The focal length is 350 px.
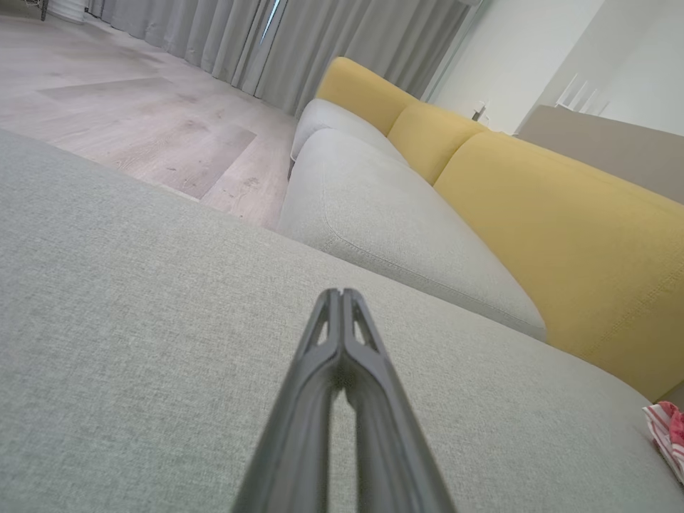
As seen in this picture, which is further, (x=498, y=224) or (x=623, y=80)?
(x=623, y=80)

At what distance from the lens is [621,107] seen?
1.536 metres

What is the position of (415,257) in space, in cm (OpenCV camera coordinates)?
(13.2, 0.2, 63.0)

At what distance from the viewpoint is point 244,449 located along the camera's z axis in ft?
0.521

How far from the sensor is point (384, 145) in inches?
71.39

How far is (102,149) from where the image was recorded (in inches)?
44.00

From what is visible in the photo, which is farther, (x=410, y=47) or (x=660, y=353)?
(x=410, y=47)

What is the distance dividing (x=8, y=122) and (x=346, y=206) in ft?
3.503

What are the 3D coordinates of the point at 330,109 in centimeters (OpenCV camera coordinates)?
(-7.0, -85.7, 206.0)

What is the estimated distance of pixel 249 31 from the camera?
302.5 centimetres

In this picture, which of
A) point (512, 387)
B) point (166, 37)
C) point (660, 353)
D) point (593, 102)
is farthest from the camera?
point (166, 37)

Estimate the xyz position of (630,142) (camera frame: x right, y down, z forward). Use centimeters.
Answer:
(96.3, -38.4, 115.6)

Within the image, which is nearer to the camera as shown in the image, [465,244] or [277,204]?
[465,244]

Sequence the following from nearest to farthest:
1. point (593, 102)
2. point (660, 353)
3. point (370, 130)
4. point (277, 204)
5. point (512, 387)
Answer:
point (512, 387) → point (660, 353) → point (277, 204) → point (593, 102) → point (370, 130)

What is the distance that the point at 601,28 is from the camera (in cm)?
155.7

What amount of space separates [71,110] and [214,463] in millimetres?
1564

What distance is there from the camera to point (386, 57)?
3200 mm

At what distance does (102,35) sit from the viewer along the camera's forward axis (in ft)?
7.956

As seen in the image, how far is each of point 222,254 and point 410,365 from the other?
0.179 metres

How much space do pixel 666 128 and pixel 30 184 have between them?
6.089ft

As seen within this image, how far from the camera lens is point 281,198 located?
4.978 ft

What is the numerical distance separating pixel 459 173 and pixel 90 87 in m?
1.641

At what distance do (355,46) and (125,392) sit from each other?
3569 mm
